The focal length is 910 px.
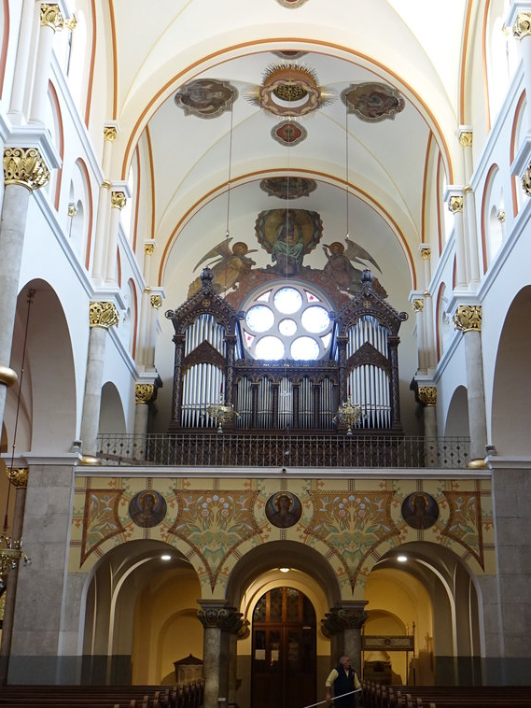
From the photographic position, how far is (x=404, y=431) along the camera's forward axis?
975 inches

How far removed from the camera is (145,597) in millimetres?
24546

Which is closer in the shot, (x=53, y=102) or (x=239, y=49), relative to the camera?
(x=53, y=102)

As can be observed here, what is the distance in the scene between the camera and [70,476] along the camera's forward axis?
17.7 meters

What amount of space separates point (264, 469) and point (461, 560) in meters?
4.28

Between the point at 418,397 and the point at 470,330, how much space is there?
6.27 meters

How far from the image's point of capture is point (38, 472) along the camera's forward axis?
695 inches

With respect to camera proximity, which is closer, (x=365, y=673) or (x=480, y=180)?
(x=480, y=180)

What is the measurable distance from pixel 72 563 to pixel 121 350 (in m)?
6.27

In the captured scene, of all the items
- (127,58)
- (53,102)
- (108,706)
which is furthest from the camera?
(127,58)

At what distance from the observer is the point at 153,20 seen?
66.1 ft

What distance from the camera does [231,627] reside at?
1842 centimetres

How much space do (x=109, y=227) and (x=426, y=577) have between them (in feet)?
39.6

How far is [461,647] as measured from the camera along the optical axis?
2072 centimetres

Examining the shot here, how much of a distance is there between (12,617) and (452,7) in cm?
1501

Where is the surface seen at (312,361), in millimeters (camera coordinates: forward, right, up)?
(25817, 1337, -205)

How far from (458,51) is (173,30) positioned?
630cm

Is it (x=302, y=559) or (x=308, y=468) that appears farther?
(x=302, y=559)

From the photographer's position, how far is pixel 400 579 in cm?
2597

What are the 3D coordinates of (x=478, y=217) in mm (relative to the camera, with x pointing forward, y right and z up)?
(18690, 4413, 2831)

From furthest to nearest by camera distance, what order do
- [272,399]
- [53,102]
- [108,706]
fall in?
[272,399], [53,102], [108,706]

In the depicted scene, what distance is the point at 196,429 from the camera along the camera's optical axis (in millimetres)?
23895

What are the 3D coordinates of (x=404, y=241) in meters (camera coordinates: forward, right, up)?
(26.18, 4.03, 3.25)
